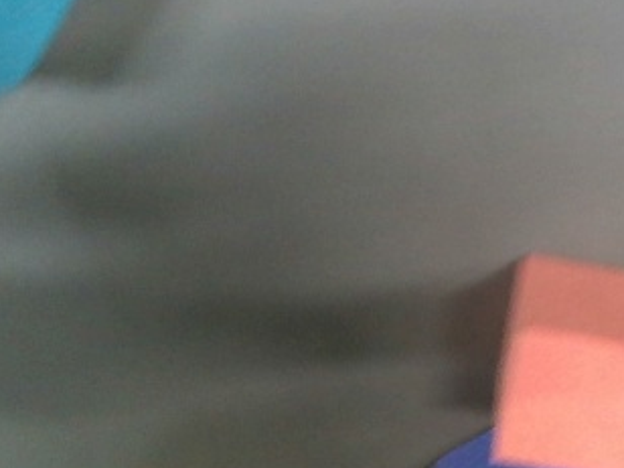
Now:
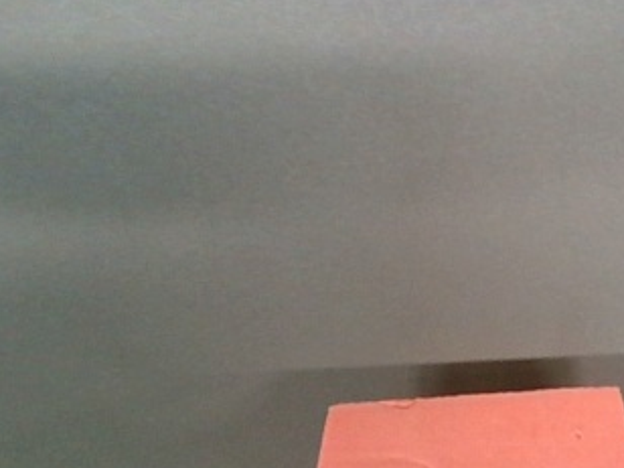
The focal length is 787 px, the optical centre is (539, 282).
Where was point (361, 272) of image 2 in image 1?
out of view
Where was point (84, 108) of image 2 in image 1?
out of view
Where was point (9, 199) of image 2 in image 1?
out of view
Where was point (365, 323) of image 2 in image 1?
out of view
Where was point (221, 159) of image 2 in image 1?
out of view
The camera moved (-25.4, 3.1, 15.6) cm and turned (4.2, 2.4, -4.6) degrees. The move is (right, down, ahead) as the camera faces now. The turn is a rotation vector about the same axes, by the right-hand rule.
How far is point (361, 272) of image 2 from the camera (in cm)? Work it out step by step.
In image 1: out of view, so can't triangulate
Estimated depth ~ 17.7 cm
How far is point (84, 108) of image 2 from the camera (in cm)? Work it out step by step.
In image 1: out of view, so can't triangulate
Estimated depth ~ 16.4 cm
